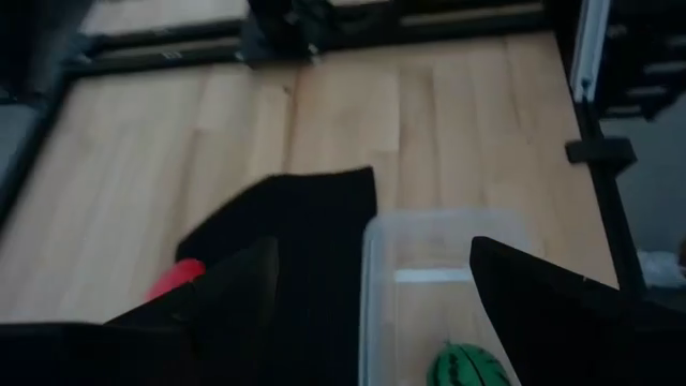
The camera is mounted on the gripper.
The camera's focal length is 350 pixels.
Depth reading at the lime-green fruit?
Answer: roughly 276 mm
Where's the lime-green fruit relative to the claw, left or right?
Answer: right
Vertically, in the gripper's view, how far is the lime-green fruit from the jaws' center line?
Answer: down 167 mm
